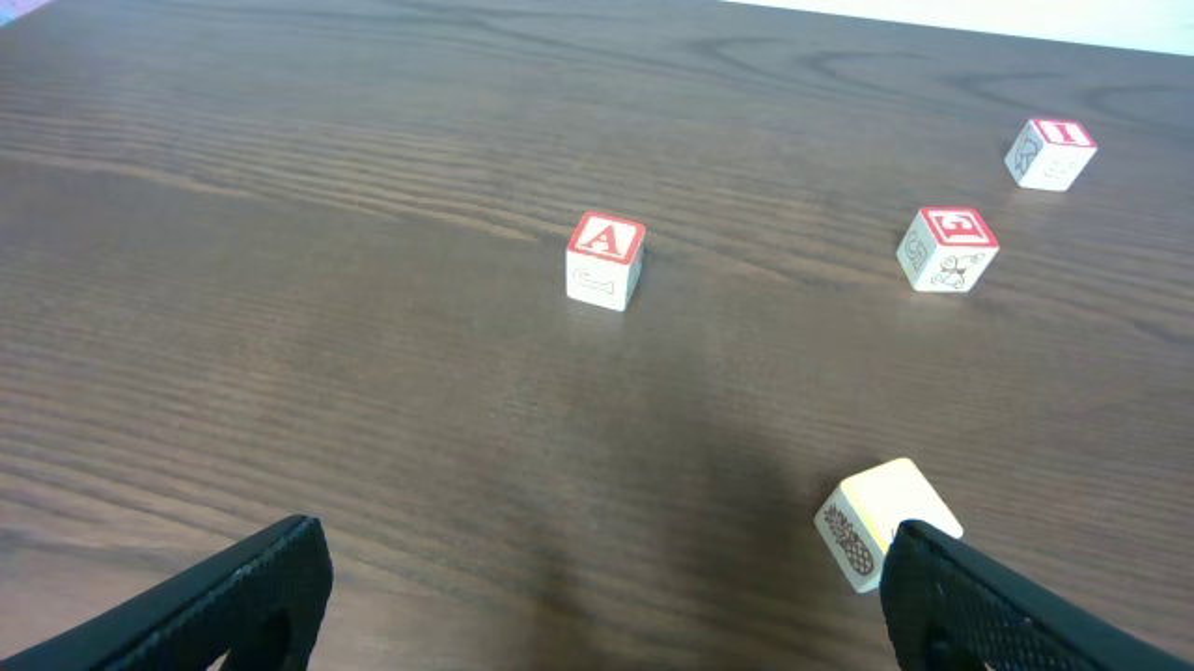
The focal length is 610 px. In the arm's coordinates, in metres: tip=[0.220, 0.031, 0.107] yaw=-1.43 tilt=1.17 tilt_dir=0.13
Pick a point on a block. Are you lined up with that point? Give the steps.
Block: at (881, 496)
Going straight down, the gripper lands: below the picture
Offset right in the picture ≈ 0.098 m
Offset up in the picture ≈ 0.054 m
Picture right, in the arm's axes = (cos(yaw), sin(yaw)) = (cos(-1.43), sin(-1.43)) = (0.140, -0.990)
Picture up, in the arm's axes = (-sin(yaw), cos(yaw)) = (0.990, 0.140)
Move = offset right * picture right + offset up * picture up = 0.098 * (0.140, -0.990) + 0.054 * (0.990, 0.140) = (0.067, -0.089) m
Target = tip + move = (0.220, 0.031) + (0.067, -0.089) = (0.287, -0.058) m
Length of the move = sqrt(0.067^2 + (-0.089)^2) = 0.111 m
Lined up (within 0.02 m)? 0.111 >= 0.02, so no
